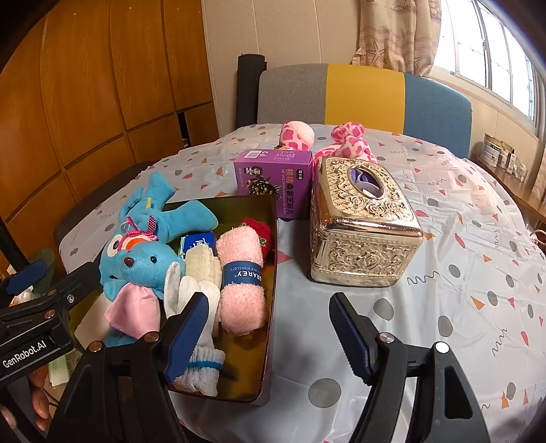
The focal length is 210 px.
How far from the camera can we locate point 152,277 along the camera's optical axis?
0.183m

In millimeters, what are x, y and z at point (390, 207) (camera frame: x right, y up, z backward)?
(129, 33, -194)

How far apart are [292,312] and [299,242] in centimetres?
11.8

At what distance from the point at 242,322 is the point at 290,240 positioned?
0.160 metres

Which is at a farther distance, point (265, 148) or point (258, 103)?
point (258, 103)

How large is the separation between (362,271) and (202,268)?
176mm

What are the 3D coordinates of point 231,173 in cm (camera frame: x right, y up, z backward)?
(-9.4, 16.5, -51.3)

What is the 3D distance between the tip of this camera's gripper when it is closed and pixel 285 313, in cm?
10.9

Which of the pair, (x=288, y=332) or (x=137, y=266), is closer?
(x=137, y=266)

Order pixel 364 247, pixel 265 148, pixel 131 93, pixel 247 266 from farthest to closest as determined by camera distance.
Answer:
pixel 131 93, pixel 265 148, pixel 247 266, pixel 364 247

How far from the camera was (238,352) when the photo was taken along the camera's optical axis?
0.193 metres

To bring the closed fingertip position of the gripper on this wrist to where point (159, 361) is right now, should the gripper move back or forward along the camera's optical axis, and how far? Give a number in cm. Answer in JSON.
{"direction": "back", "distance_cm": 6.8}

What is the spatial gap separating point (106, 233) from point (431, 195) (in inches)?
31.20

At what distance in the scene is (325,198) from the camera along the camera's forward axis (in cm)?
21.5

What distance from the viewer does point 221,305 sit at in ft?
0.664

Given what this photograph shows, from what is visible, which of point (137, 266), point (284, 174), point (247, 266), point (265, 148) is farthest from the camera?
point (265, 148)

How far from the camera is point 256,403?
122 mm

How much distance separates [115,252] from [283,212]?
0.893ft

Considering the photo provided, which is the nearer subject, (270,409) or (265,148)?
(270,409)

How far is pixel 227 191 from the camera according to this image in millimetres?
443

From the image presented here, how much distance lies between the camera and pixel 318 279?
0.243 metres

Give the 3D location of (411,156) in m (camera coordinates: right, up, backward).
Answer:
(0.473, 0.270, -0.534)

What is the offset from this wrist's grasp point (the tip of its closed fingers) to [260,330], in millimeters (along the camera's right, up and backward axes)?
(-10, -62, -78)

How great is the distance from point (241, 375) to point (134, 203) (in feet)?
0.992

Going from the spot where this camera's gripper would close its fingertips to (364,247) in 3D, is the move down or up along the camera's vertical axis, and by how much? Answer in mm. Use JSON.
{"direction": "up", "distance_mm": 27}

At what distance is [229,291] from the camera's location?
20.6 cm

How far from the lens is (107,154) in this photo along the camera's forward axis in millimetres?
733
